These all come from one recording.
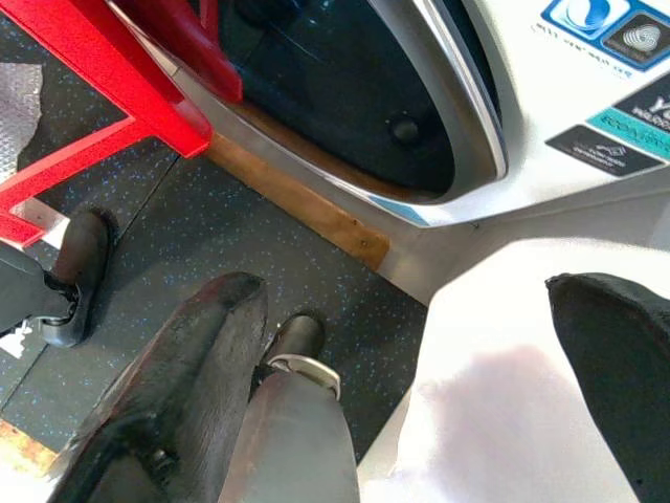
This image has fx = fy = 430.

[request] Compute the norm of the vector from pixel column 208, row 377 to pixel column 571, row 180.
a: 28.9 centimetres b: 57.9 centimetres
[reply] a
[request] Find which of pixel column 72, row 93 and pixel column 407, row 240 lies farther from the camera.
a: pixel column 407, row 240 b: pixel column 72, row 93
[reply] a
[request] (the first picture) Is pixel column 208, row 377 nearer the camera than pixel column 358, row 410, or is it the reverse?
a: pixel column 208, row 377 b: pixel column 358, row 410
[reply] a
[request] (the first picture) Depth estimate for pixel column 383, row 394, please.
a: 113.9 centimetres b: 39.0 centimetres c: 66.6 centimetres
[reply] c
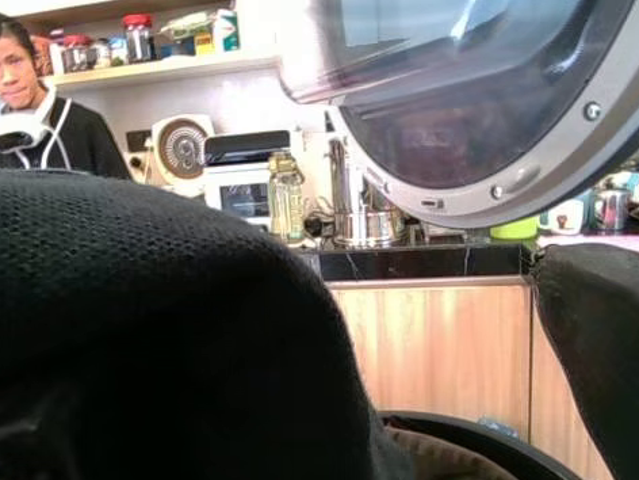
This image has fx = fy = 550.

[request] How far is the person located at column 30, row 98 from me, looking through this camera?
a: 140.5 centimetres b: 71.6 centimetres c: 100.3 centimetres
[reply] a
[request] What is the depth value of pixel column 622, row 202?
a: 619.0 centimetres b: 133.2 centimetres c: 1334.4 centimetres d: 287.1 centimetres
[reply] b
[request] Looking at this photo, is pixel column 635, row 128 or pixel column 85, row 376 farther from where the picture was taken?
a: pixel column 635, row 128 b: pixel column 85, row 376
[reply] a
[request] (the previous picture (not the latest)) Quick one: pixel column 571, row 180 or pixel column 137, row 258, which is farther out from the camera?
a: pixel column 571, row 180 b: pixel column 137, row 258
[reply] b
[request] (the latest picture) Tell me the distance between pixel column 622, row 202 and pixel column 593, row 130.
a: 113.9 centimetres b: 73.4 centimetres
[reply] a
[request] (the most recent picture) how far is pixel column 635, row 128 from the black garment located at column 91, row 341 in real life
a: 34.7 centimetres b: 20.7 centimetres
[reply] a
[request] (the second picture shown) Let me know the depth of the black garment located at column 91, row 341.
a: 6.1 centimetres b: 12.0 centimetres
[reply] a
